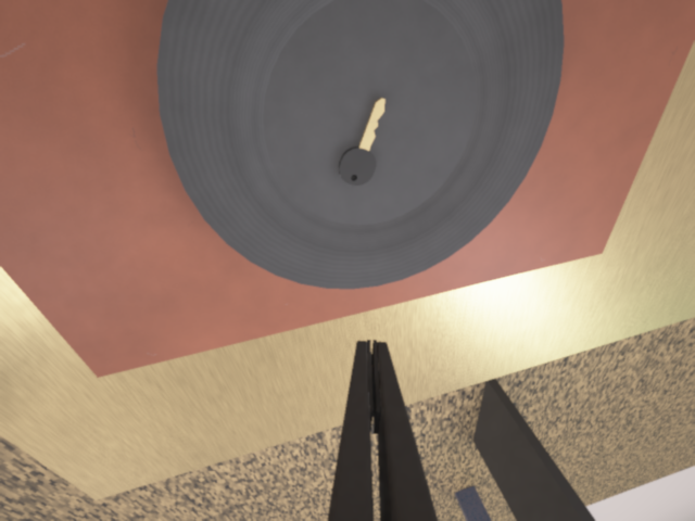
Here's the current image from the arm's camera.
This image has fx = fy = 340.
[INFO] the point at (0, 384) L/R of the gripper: left
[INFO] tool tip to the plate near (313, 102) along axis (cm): 9.7
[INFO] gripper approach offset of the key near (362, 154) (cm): 10.3
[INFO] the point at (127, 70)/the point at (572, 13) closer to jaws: point at (127, 70)
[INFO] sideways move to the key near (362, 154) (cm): 0.4 to the left
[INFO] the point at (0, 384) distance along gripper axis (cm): 5.4
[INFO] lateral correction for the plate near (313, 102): left
